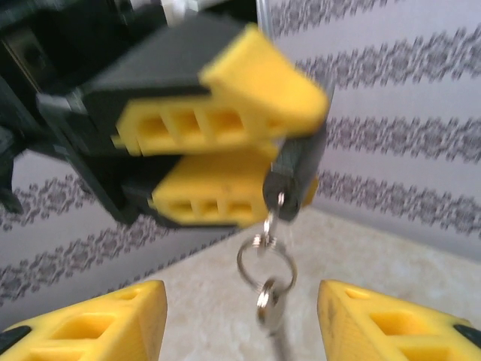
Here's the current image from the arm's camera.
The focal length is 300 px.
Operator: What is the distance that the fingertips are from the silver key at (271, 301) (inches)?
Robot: 0.4in
